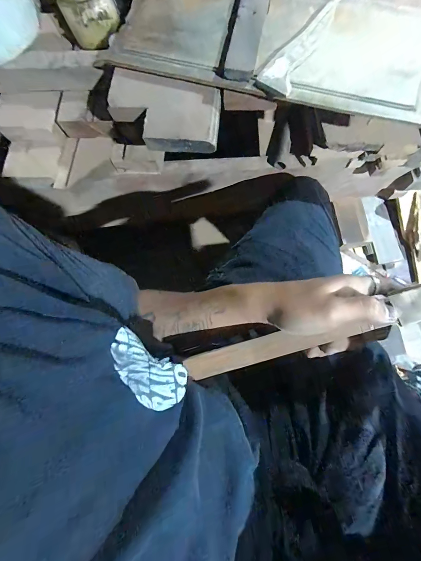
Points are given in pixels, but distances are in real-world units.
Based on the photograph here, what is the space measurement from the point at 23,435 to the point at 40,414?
12mm

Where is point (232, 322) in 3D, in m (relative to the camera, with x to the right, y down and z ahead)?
(0.028, 0.042, 0.322)

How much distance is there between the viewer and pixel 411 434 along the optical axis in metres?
0.283

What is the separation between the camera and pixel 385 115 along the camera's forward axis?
1.272ft

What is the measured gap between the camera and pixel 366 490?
0.283 meters

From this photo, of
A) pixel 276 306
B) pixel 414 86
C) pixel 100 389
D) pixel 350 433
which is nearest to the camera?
pixel 100 389

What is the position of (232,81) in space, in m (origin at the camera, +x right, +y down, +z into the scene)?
(0.038, -0.334, 0.426)

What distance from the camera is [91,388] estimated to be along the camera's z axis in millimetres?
224

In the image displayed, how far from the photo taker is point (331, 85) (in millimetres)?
406

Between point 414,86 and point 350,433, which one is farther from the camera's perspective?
point 414,86

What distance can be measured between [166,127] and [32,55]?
14.50 inches

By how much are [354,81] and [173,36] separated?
1.048 ft

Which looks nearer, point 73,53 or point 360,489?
point 360,489

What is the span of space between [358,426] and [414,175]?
65.2 cm

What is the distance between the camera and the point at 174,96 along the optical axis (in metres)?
0.463

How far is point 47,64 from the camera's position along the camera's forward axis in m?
0.554

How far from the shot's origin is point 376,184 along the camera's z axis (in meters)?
0.711

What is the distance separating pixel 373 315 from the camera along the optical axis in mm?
236

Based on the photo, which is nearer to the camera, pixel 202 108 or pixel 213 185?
pixel 202 108

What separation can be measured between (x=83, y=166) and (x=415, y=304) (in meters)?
0.682

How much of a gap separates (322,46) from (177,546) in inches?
25.13

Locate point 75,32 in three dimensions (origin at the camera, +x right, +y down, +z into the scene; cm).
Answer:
(-28.7, -54.1, 58.7)

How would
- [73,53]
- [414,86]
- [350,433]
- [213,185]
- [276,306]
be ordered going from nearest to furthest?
[276,306]
[350,433]
[414,86]
[73,53]
[213,185]
